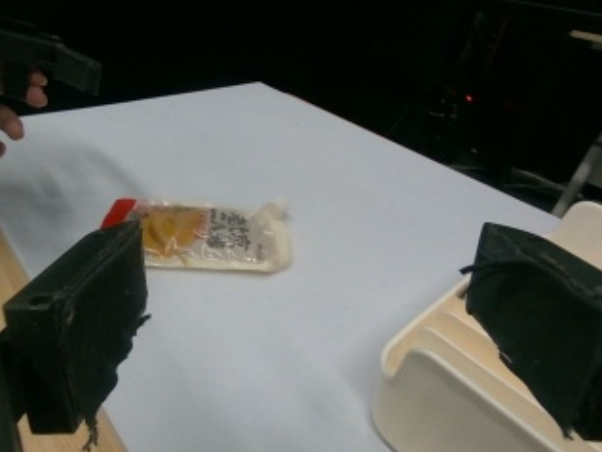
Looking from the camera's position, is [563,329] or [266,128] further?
[266,128]

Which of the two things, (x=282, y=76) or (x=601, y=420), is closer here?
(x=601, y=420)

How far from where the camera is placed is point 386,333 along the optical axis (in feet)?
1.017

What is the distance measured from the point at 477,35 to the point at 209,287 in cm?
198.4

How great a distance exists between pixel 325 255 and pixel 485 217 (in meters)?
0.210

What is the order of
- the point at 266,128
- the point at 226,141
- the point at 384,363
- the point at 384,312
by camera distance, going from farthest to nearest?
1. the point at 266,128
2. the point at 226,141
3. the point at 384,312
4. the point at 384,363

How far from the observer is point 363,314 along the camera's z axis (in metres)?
0.322

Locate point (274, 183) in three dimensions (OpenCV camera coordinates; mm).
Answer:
(-31, -49, 470)

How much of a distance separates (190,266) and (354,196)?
0.217 metres

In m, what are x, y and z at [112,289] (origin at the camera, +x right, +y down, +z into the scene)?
(-0.036, 0.012, 0.076)

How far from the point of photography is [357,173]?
518 mm

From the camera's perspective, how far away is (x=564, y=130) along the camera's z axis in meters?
1.917

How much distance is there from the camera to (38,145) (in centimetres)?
46.0

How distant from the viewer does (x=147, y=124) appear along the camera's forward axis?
1.812 ft

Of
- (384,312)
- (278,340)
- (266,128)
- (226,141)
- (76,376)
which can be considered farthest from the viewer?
(266,128)

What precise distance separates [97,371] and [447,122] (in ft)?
6.550

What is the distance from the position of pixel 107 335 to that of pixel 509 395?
204 mm

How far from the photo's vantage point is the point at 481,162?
208.5cm

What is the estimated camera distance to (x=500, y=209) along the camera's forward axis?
0.494 metres

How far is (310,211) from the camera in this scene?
43.1 centimetres

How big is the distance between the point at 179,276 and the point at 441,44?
4.819 feet

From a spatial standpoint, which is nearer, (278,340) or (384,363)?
(384,363)

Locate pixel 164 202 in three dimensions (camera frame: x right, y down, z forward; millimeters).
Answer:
(-137, -24, 403)
